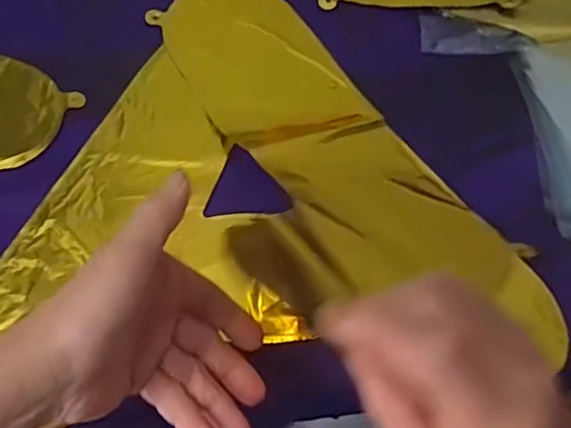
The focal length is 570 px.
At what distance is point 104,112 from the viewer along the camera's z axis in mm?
450

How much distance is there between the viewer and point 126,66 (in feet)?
1.55

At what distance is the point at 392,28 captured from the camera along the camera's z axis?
522 mm

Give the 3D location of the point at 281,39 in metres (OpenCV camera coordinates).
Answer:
(-0.005, -0.149, 0.501)

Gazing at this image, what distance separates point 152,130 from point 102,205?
7.5 cm

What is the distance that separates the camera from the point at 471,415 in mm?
208

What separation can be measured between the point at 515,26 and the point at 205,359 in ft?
1.27

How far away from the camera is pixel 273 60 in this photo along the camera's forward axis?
491 mm

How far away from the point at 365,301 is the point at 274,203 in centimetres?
20.1

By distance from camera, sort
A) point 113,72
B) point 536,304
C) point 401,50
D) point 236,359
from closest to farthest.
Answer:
point 236,359 < point 536,304 < point 113,72 < point 401,50

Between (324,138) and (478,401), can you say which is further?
(324,138)

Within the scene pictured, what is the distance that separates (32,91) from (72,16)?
0.279 ft

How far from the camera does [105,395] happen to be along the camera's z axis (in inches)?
10.52

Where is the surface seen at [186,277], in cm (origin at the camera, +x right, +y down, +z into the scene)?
(-5.4, 3.5, 30.7)

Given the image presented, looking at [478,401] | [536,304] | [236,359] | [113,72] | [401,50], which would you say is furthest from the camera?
[401,50]

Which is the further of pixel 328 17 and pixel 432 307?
pixel 328 17

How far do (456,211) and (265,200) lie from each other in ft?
0.45

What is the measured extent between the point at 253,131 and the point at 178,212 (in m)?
0.20

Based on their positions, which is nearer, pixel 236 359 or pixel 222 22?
pixel 236 359

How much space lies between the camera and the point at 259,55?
1.611ft

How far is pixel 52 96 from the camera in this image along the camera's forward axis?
446 millimetres

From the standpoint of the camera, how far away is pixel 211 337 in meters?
0.31

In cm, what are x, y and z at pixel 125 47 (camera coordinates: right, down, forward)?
(-13.5, -14.1, 47.9)
